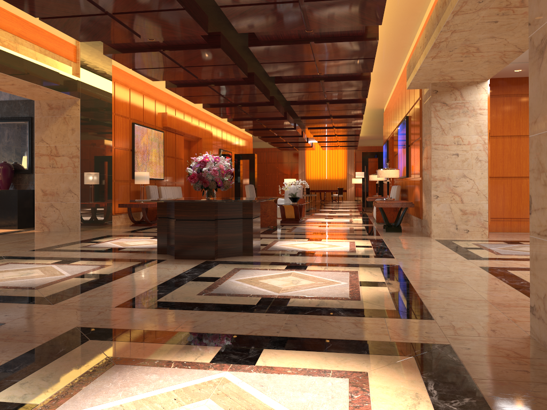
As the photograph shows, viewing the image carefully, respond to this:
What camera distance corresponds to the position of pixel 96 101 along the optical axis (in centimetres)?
1038

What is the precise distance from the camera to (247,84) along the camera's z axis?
11.0 meters

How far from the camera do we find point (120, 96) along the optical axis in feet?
38.1

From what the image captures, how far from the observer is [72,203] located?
9.77 m

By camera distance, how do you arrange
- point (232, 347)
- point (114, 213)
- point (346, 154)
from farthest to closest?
point (346, 154), point (114, 213), point (232, 347)

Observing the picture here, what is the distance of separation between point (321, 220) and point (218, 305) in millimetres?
9520

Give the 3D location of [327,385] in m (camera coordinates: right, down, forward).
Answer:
(0.24, 0.90, 2.13)

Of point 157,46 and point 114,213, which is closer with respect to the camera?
point 157,46

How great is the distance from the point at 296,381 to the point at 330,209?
56.6 feet

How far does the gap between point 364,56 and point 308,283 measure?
551cm

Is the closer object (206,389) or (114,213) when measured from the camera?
(206,389)

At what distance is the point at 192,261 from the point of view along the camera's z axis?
18.7ft

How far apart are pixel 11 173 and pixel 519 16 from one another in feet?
34.6

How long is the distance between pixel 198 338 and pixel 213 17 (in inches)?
298

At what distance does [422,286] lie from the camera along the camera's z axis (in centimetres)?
425

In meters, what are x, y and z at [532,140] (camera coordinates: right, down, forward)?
(1.53, -0.27, 2.80)

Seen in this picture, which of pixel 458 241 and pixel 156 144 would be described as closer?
pixel 458 241

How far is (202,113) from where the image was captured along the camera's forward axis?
1807 centimetres

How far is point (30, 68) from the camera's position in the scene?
8.24 m

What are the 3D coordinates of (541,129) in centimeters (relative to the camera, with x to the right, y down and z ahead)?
(151, -32, 266)

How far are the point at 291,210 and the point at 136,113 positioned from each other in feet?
15.8

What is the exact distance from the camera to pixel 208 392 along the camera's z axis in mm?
2061

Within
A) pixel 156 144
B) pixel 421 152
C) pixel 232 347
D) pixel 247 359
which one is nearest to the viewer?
pixel 247 359
